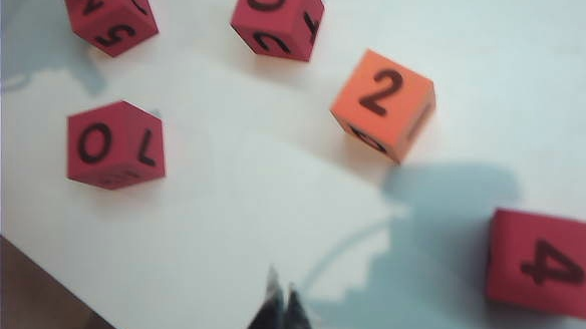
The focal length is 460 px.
In a horizontally flipped copy of this photo, is the pink O-topped cube at x=279, y=6 to the left or right of the orange cube at x=384, y=103?
Options: right | left
right
If I drag the orange cube at x=384, y=103 straight away from the pink O-topped cube at x=279, y=6, which way does it move in the image, left or right?
Options: left | right
right
